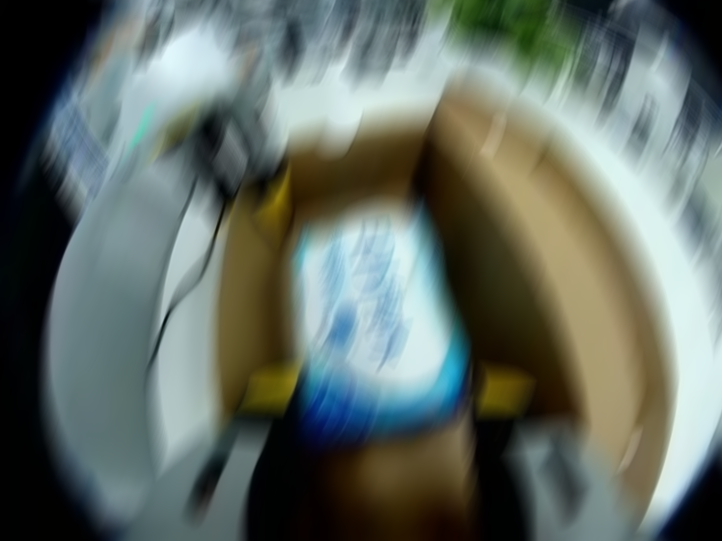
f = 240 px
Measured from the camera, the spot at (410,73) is 48.7 cm away.
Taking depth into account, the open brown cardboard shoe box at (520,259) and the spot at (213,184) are 19.8 cm apart.
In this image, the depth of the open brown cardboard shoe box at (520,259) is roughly 10.1 cm.
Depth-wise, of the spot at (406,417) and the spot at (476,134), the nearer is the spot at (406,417).
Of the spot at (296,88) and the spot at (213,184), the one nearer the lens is the spot at (213,184).
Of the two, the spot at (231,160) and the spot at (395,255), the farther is the spot at (231,160).
